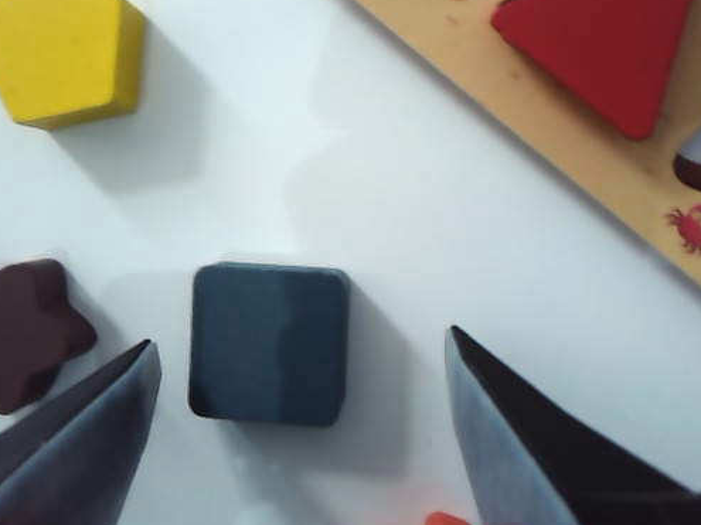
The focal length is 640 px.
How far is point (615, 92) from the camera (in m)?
0.11
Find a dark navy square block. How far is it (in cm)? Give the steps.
Pixel: (268, 323)
Opposite edges: (264, 421), (273, 265)
Size in pixels = √((273 - 264)² + (421 - 265)²) = 156 px
Actual size ≈ 3.1 cm
Distance from the camera = focal length × actual size / size in pixels = 640 × 3.1 / 156 = 12.7 cm
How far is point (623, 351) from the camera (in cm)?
13.1
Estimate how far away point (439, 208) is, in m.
0.13
